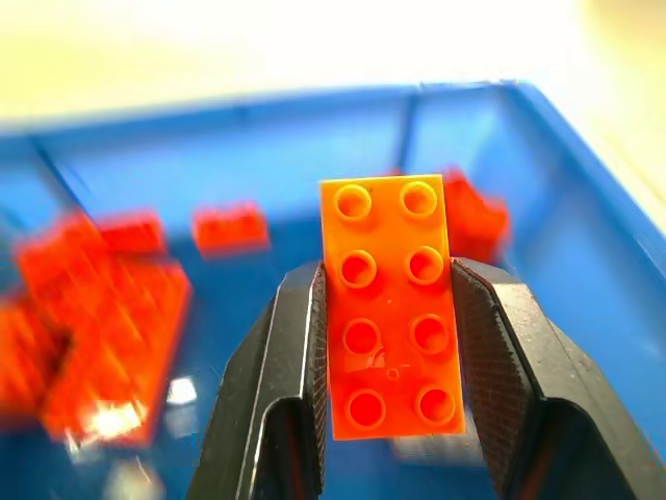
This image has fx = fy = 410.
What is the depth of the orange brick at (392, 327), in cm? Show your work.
Real size ≈ 6.0 cm
Edge pixels: (383, 177), (399, 435)
Size in pixels = √((399 - 383)² + (435 - 177)²) = 258 px
Depth = focal length × real size / size in pixels = 410 × 6.0 / 258 = 9.5 cm
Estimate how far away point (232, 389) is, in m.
0.06
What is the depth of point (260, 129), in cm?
16.0
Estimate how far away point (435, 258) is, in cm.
9.6
